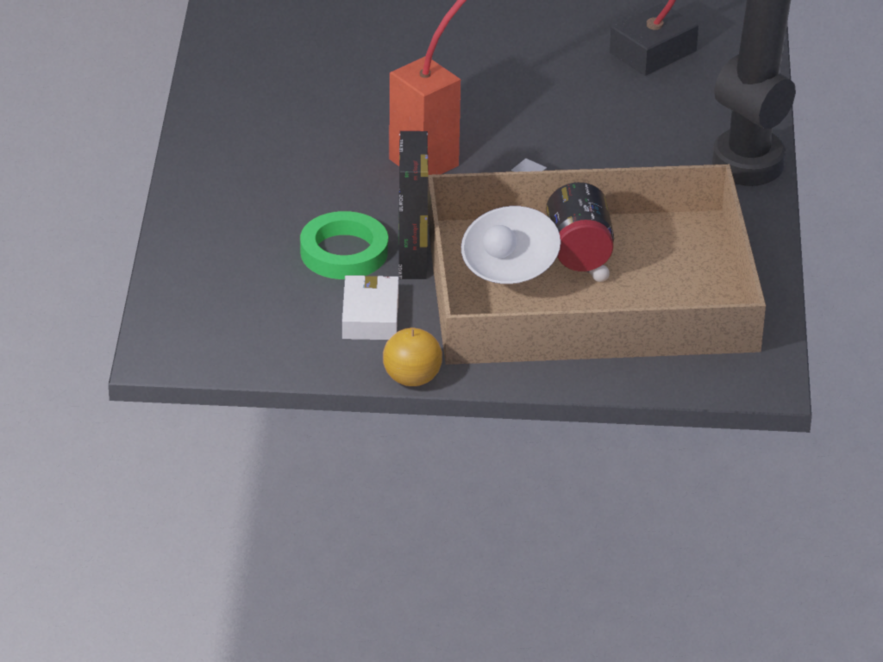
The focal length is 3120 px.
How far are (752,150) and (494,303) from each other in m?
0.452

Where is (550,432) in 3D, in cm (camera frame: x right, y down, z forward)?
(17.9, 16.7, 513.5)

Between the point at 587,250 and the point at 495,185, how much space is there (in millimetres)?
182

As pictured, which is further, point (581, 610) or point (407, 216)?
point (581, 610)

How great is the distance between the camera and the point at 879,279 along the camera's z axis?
5464mm

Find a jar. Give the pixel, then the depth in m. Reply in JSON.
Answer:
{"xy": [581, 226], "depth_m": 3.984}

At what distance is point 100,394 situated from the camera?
5.192 m

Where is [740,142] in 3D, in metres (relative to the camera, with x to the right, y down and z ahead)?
(0.402, -0.254, 4.201)

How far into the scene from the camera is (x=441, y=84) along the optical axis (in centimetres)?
413.8

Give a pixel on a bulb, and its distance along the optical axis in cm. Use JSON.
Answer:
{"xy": [600, 273], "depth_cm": 403.1}

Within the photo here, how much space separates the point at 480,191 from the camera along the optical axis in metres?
4.119

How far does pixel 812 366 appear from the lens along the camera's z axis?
207.71 inches

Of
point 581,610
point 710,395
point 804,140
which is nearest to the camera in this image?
point 710,395

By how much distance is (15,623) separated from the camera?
187.79 inches

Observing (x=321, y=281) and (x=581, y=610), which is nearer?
(x=321, y=281)

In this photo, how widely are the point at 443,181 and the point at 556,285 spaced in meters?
0.211

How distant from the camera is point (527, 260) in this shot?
4.010 meters

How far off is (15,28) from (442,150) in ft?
6.682

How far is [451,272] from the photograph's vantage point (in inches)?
159.72
